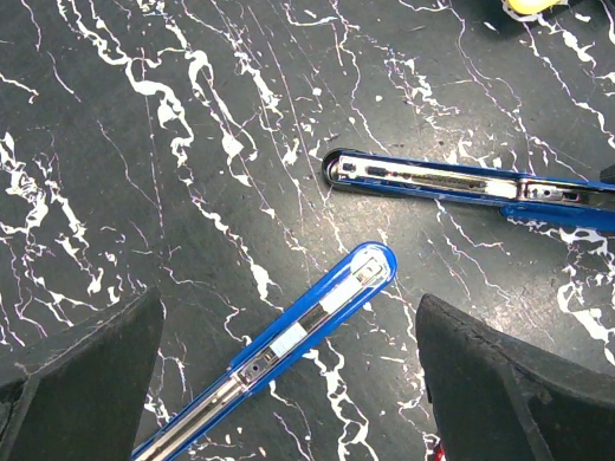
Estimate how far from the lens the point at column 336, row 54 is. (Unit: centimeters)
About 37.3cm
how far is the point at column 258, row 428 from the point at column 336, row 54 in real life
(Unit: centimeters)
About 30.1cm
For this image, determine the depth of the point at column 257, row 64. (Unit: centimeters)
About 37.7cm
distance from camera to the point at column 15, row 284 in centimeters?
About 37.5cm
